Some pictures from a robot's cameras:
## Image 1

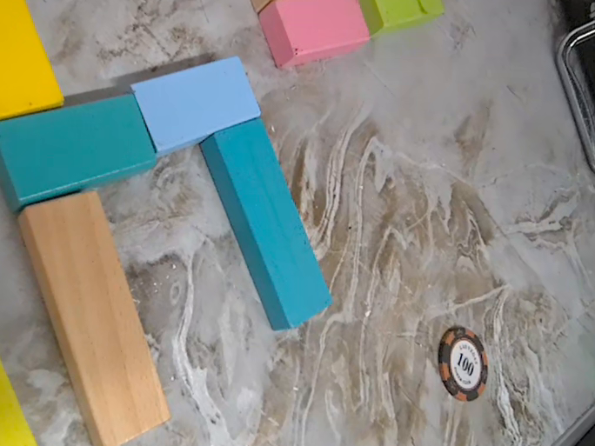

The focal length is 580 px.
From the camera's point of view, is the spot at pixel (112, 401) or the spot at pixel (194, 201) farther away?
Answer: the spot at pixel (194, 201)
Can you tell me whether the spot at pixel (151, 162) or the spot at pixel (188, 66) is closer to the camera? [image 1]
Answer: the spot at pixel (151, 162)
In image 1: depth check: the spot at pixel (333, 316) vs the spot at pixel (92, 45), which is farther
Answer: the spot at pixel (333, 316)
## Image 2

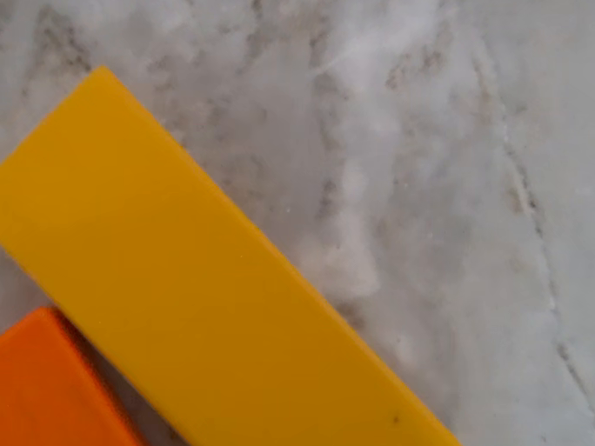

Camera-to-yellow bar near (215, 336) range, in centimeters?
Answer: 8.3 centimetres
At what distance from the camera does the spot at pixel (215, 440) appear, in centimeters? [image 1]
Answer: 24.5 centimetres
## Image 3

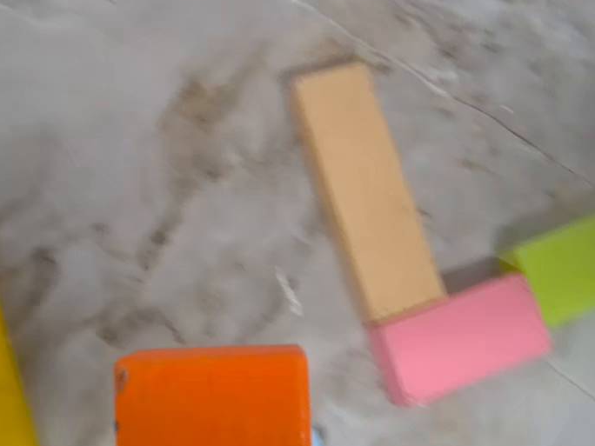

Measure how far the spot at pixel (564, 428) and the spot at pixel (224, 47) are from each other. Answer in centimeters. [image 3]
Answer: 19.1 centimetres
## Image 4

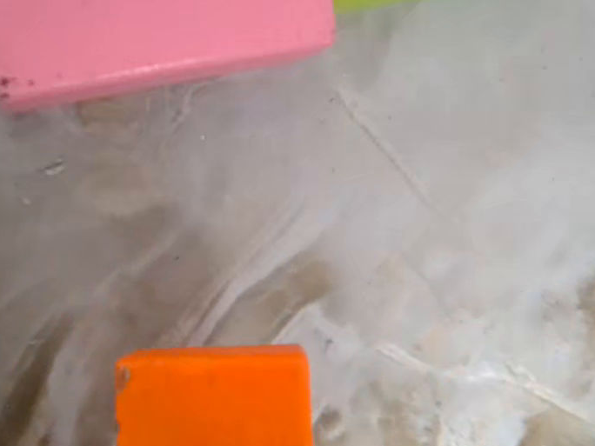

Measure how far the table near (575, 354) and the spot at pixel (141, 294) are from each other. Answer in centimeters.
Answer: 11.2 centimetres
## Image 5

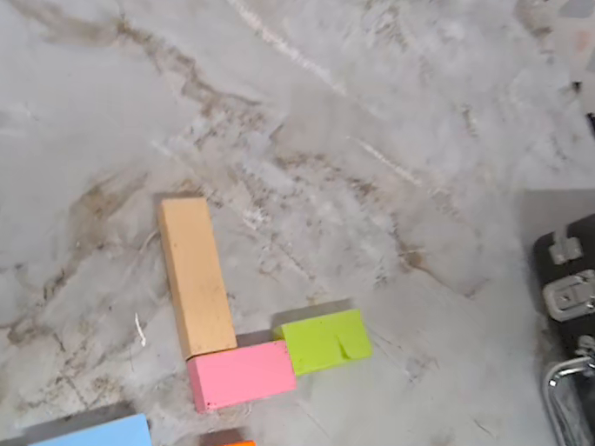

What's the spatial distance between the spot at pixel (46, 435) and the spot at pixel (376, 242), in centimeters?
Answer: 25.6 centimetres
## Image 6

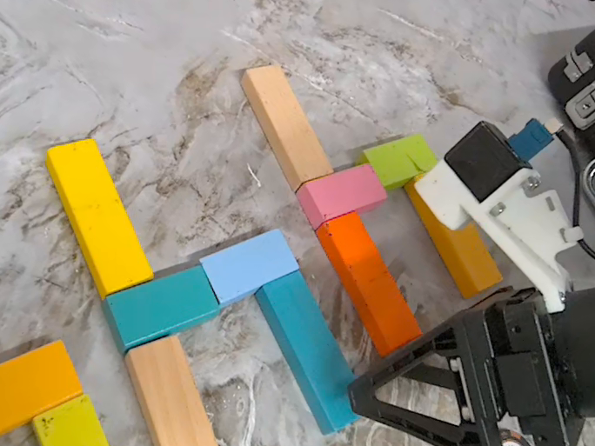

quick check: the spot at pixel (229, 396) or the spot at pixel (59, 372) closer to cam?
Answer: the spot at pixel (59, 372)
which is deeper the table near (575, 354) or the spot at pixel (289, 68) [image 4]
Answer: the table near (575, 354)
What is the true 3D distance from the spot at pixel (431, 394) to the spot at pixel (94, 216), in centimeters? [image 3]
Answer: 13.4 centimetres
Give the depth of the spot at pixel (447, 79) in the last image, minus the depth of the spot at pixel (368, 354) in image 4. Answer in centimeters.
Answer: 40.6 centimetres
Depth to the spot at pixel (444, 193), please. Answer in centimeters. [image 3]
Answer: 24.6 centimetres
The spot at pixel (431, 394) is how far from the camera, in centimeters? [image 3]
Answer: 20.9 centimetres
